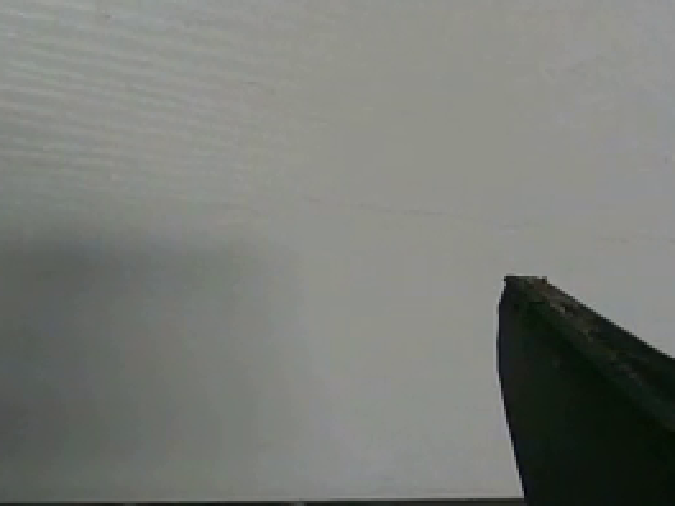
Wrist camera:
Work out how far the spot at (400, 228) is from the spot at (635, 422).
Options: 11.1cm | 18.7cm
18.7cm
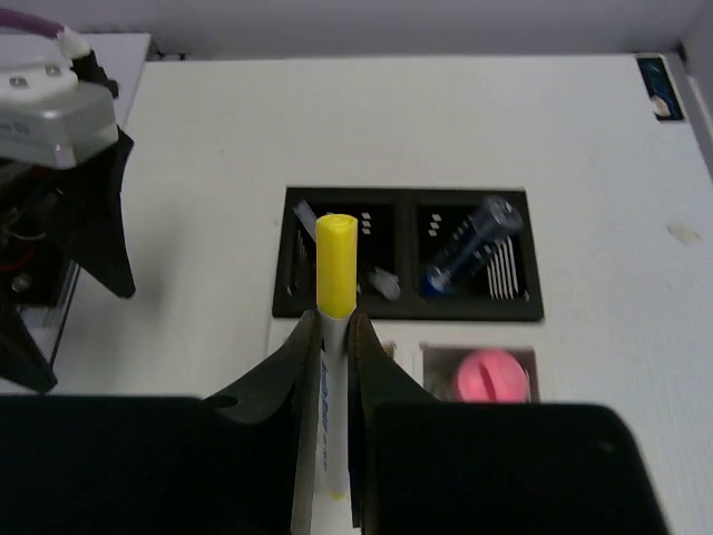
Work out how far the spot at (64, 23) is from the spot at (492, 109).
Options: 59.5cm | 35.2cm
59.5cm
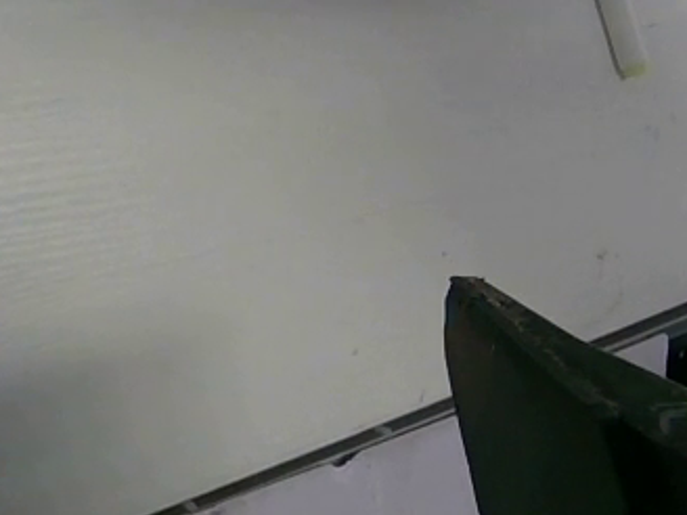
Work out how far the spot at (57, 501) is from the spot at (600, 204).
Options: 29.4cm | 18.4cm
29.4cm
